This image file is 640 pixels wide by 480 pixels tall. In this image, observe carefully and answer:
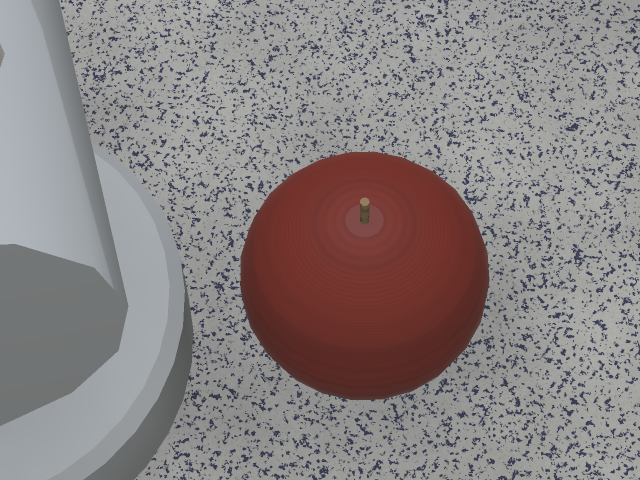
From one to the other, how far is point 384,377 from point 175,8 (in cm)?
17.2

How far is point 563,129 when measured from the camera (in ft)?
1.725

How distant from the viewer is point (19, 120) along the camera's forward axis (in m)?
0.358

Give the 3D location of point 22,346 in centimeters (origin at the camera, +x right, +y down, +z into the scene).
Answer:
(-6.9, 2.5, 37.6)

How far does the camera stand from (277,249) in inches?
17.39

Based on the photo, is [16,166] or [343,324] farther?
[343,324]

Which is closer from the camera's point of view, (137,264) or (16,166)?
(16,166)

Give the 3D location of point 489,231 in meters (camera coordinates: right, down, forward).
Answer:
(0.053, -0.003, 0.509)

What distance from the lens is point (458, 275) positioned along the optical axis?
44.1 cm

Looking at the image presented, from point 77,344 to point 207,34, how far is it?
190 millimetres

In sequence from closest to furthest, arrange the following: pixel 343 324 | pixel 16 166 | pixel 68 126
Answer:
pixel 16 166 → pixel 68 126 → pixel 343 324

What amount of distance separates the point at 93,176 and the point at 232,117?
0.499 ft

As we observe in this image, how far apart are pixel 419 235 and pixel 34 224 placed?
128 mm

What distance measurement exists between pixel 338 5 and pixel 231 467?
0.550 ft

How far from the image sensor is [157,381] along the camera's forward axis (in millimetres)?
452

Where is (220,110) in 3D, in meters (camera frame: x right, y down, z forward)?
(-0.033, -0.042, 0.532)

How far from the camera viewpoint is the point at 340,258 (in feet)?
1.422

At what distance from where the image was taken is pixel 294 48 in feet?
1.781

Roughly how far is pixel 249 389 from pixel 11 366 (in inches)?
4.53

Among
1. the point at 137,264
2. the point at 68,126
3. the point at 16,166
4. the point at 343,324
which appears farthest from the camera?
the point at 137,264

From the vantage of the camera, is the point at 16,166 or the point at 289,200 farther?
the point at 289,200

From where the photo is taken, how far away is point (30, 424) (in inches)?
17.48

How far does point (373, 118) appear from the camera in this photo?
52.9 centimetres
